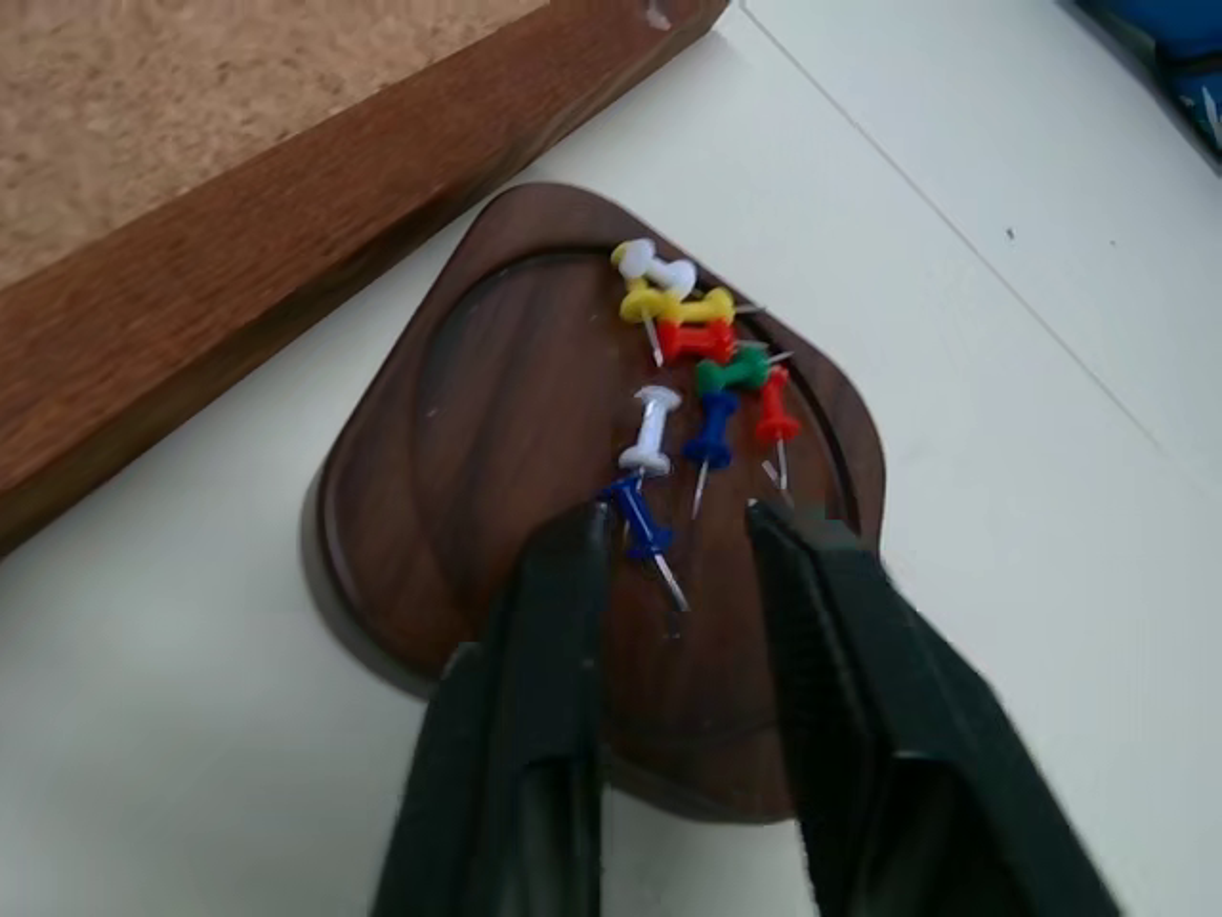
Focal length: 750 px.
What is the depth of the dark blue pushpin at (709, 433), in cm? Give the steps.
True size: about 2.0 cm
Endpoints: (702, 498), (714, 392)
Size in pixels = sqrt((714 - 702)^2 + (498 - 392)^2) = 107 px
Distance = focal length * true size / size in pixels = 750 * 2.0 / 107 = 14.0 cm
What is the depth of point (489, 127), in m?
0.130
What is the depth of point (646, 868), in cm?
10.2
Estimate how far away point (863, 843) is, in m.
0.063
